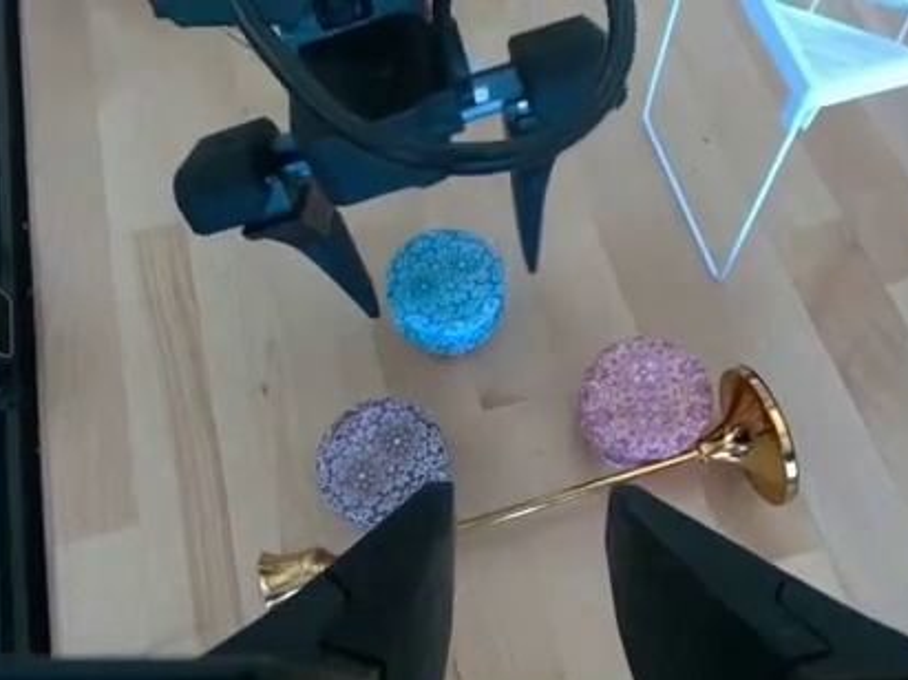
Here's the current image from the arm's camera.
<question>Given the gripper's current pointing direction, how far ahead of the fingertips is the small blue patterned tin at (447,268) (cm)?</question>
<answer>Around 27.4 cm forward.</answer>
<question>How far does the shiny gold candle stick holder at (747,442) sit to either side of the jaws (cm)?</question>
<answer>Just about 11.3 cm right.</answer>
<question>What's the distance from my viewpoint to the shiny gold candle stick holder at (747,442) (cm)?</question>
<answer>Estimated at 32.2 cm.</answer>
<question>The small blue patterned tin at (447,268), left or right of the fingertips, and how much (cm)?</question>
<answer>Probably 2.4 cm left.</answer>
